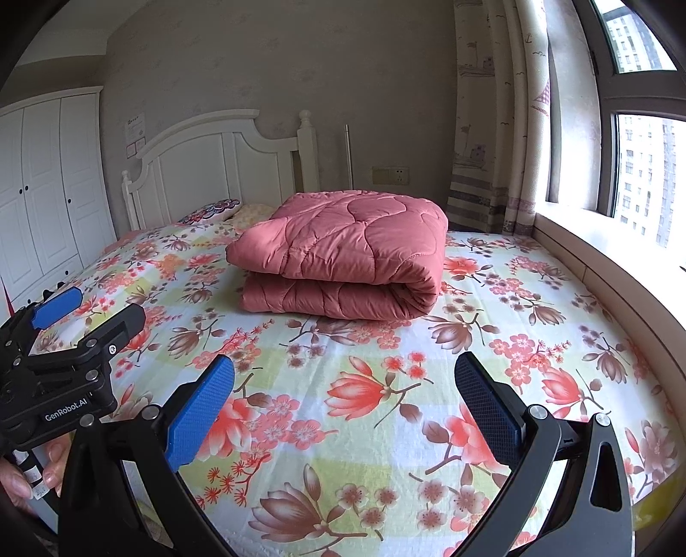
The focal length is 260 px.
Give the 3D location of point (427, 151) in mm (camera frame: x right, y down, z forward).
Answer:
(395, -629, 1112)

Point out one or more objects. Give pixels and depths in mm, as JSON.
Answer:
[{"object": "pink quilt", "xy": [343, 258], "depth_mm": 269}, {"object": "floral bed", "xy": [386, 407], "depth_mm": 208}]

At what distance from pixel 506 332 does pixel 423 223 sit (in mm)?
176

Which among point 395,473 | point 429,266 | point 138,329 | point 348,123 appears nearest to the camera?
point 138,329

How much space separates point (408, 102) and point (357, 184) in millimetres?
495

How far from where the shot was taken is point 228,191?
4.329 feet

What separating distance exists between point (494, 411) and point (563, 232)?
0.552 m

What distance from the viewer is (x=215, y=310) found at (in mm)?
339

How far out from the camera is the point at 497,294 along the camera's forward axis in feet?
1.148

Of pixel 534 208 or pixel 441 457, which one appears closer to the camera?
pixel 441 457

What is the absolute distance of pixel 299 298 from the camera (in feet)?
1.017

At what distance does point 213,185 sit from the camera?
4.310 ft

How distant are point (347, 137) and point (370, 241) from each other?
3.388 feet

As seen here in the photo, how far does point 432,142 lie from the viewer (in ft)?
3.555

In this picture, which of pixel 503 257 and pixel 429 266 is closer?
pixel 429 266

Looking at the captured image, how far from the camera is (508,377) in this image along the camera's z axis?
218 millimetres

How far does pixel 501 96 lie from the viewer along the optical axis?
52.9 centimetres

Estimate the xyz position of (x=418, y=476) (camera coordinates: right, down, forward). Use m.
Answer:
(0.053, 0.140, 0.148)
